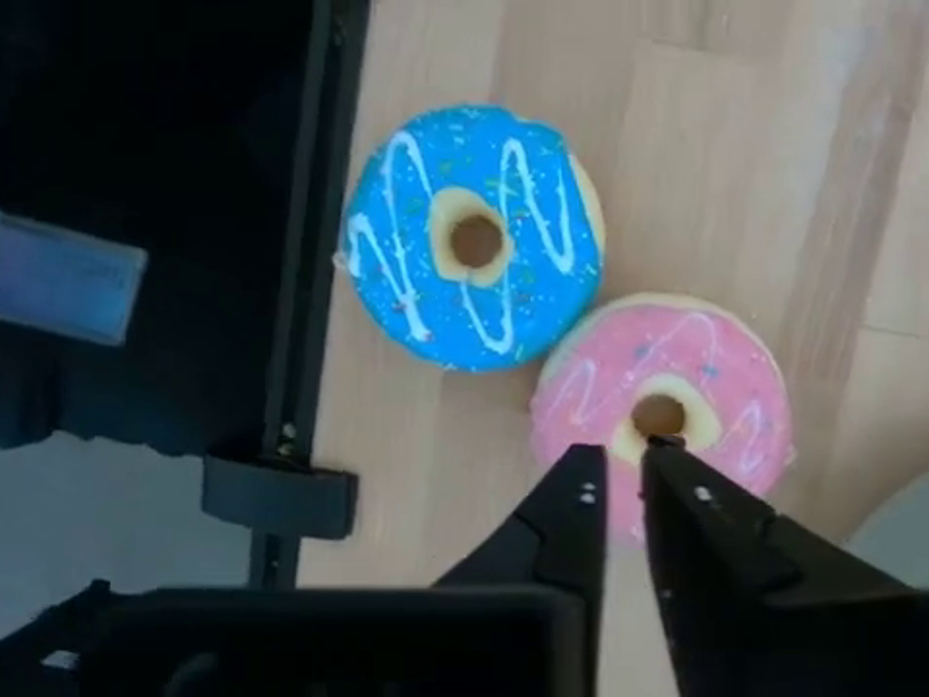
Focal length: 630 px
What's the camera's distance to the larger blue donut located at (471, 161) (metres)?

0.187 metres.

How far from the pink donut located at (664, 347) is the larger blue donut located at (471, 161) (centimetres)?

That's roughly 8.1 centimetres.

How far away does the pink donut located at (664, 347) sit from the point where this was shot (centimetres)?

About 19.0 centimetres from the camera.

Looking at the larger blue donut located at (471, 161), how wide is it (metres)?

Just about 0.080 metres.

